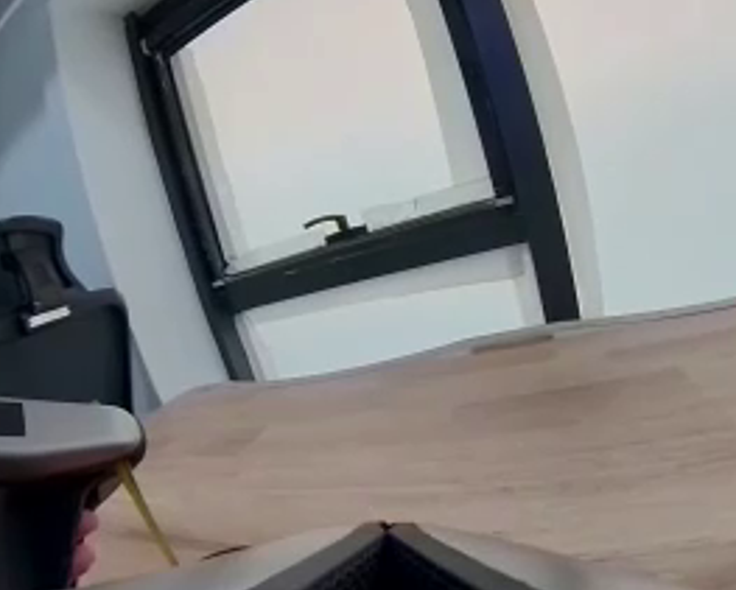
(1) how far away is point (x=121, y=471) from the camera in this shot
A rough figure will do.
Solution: 18 centimeters
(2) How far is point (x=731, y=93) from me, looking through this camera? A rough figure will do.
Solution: 64 centimeters
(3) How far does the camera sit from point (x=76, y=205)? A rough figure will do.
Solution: 90 centimeters
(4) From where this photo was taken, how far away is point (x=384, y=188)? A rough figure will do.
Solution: 98 centimeters
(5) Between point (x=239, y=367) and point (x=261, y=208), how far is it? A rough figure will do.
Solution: 45 centimeters
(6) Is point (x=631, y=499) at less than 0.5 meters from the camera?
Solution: Yes
